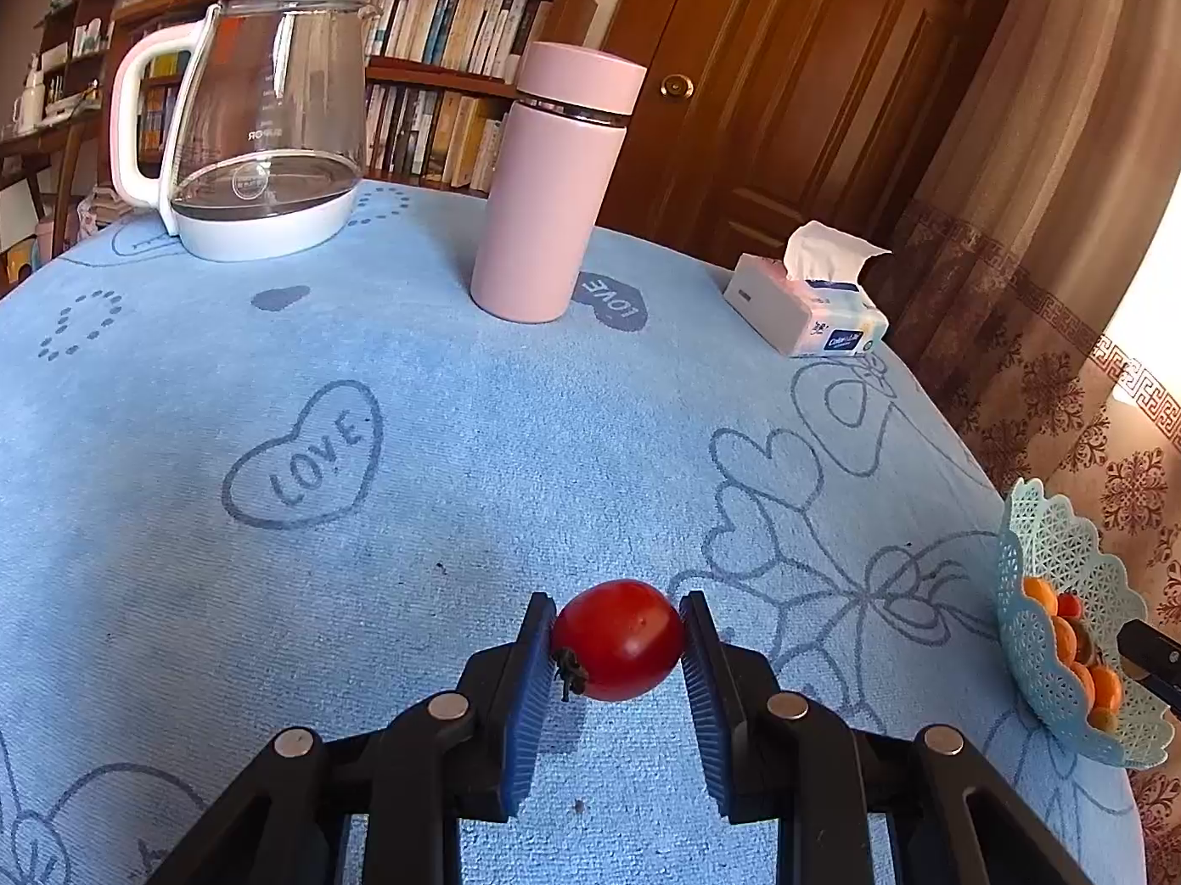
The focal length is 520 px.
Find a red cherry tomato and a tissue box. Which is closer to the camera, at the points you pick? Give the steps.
Red cherry tomato: at (619, 640), depth ~ 10.3 cm
Tissue box: at (810, 313), depth ~ 35.9 cm
Compare the depths: 10.3 < 35.9
Closer: red cherry tomato
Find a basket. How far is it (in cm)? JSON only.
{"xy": [1048, 542], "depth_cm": 28.8}
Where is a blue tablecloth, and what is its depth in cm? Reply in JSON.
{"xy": [453, 457], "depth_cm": 20.4}
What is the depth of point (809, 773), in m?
0.060
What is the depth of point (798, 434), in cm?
30.2
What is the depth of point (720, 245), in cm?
118.8
